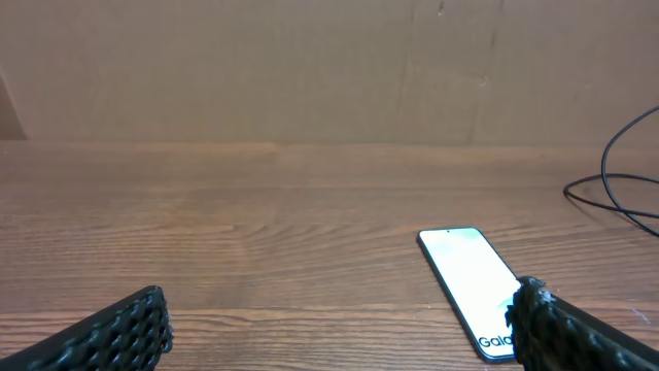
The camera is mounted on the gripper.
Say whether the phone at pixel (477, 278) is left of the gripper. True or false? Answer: false
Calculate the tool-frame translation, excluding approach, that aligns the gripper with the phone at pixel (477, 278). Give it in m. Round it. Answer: Move the gripper 0.14 meters right and 0.15 meters down.
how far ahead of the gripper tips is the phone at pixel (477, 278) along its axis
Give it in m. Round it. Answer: The phone at pixel (477, 278) is 0.18 meters ahead.
